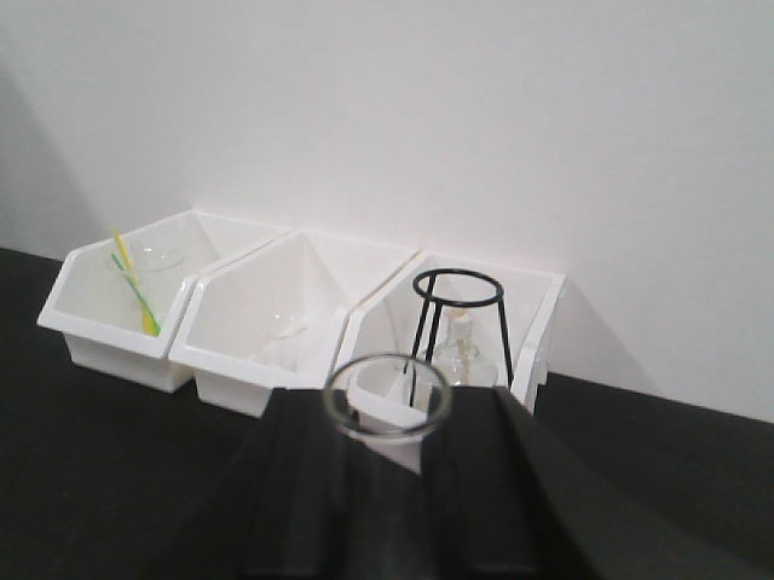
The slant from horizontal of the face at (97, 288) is 74 degrees.
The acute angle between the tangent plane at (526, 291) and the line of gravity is 15 degrees.
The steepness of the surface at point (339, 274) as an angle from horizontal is 86 degrees.
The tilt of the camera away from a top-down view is 67 degrees.
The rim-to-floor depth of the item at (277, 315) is 4 inches.
